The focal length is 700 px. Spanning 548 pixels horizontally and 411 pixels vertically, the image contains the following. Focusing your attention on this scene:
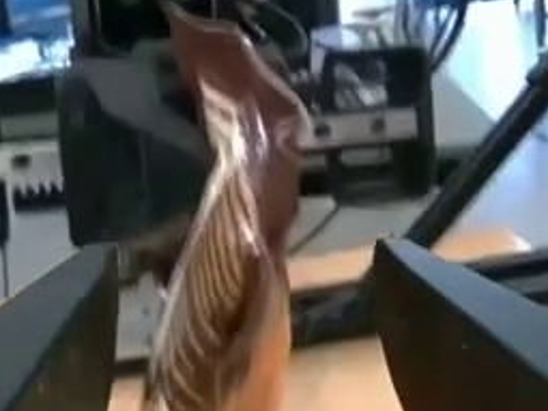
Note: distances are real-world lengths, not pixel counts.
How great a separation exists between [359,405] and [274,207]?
0.45m

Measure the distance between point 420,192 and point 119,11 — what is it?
0.415 ft

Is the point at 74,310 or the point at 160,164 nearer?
the point at 74,310

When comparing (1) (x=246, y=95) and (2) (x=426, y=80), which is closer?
(1) (x=246, y=95)

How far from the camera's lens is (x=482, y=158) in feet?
1.95

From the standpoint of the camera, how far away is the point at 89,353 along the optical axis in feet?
0.28

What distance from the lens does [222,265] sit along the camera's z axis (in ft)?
0.38

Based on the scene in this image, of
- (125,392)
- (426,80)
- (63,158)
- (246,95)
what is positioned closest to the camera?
(246,95)

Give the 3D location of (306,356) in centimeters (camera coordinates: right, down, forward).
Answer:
(2.4, 12.3, 59.8)

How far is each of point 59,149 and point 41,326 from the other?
0.14m

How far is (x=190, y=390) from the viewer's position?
0.415 ft

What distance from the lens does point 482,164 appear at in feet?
1.95

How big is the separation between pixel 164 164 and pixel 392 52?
0.12 meters

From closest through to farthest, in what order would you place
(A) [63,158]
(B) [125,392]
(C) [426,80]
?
1. (A) [63,158]
2. (C) [426,80]
3. (B) [125,392]

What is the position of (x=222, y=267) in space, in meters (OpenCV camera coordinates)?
(-0.009, 0.010, 0.117)

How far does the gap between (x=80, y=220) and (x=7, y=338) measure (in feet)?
0.47

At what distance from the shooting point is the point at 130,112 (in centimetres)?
19.2

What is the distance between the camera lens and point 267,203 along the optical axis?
116mm

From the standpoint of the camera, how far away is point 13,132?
8.66 inches

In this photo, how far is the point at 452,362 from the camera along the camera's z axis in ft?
0.28

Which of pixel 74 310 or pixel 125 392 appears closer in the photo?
pixel 74 310

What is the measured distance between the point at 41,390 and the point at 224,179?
0.187 ft

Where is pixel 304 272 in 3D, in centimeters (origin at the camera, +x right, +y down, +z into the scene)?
(2.7, 6.6, 72.5)
